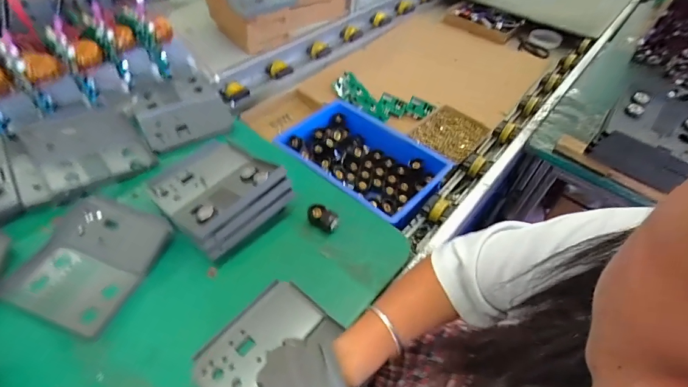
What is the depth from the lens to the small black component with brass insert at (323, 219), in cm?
55.1
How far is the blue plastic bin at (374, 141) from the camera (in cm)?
71.5
